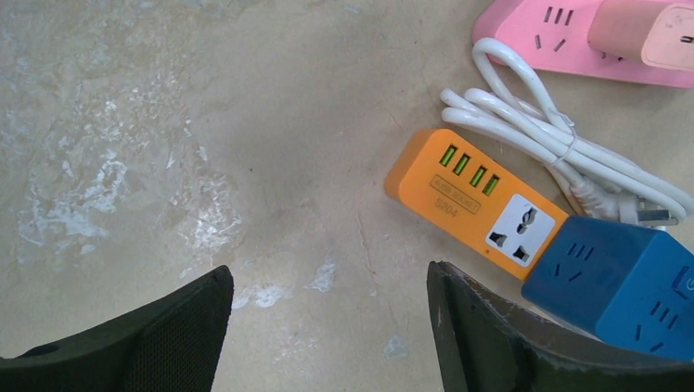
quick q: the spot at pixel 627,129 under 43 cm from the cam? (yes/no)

Yes.

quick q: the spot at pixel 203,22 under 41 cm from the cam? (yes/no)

Yes.

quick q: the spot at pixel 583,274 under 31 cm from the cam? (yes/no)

Yes.

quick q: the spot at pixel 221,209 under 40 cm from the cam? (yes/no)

Yes.

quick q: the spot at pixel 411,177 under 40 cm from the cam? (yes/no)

Yes.

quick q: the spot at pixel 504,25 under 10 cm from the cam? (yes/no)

No.

